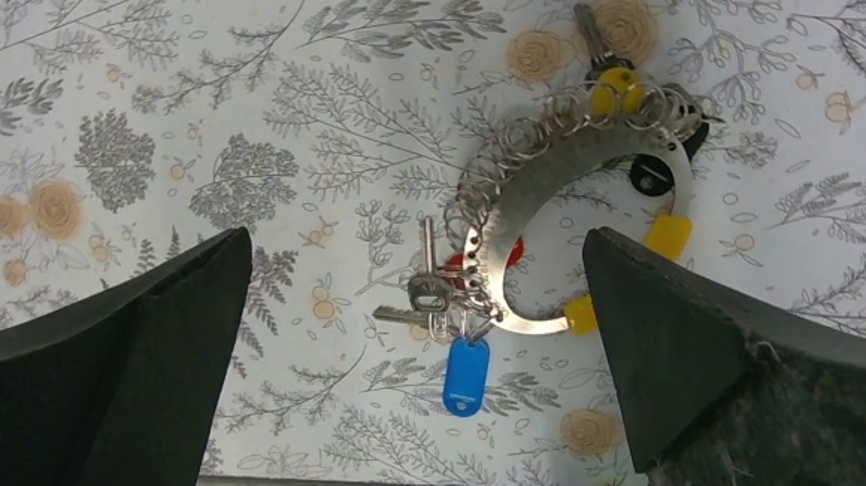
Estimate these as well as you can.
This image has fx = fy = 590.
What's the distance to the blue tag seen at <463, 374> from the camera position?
Looks like 320 mm.
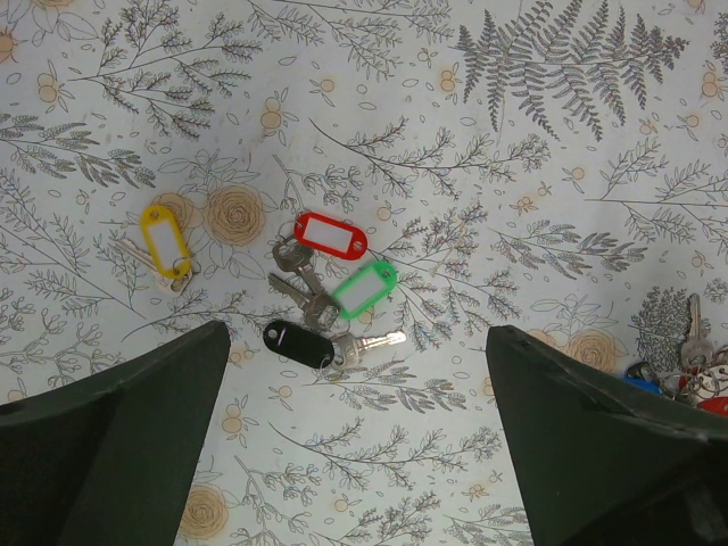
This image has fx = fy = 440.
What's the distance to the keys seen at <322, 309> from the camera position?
Looks like 293 mm.
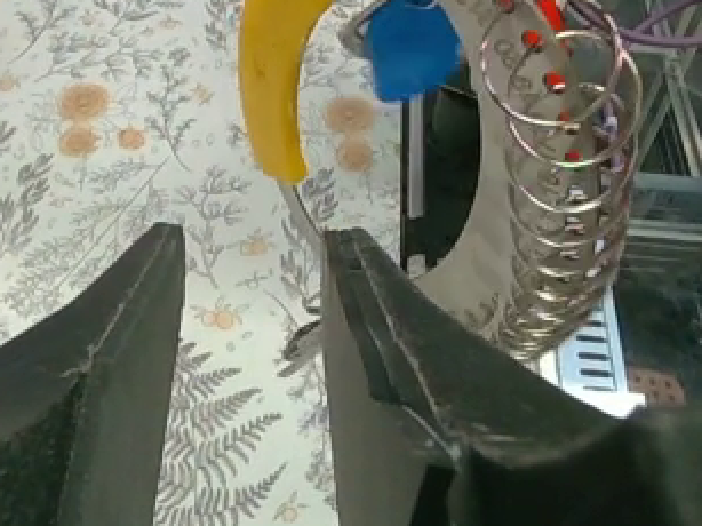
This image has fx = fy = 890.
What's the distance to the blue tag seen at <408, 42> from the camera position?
Looks like 150 mm.
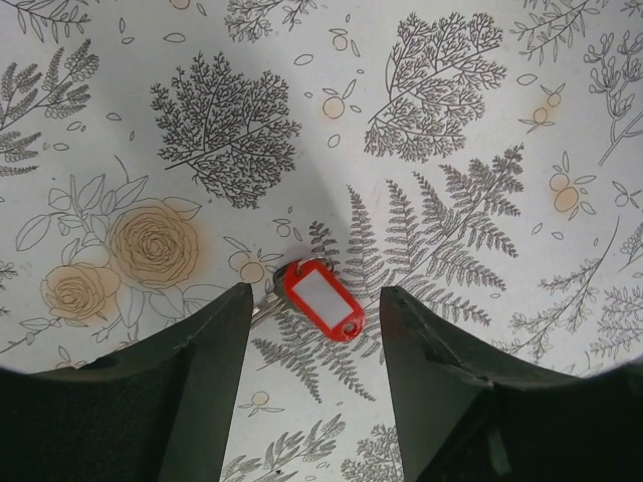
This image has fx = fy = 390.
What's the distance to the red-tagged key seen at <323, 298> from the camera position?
Looks like 183 mm.
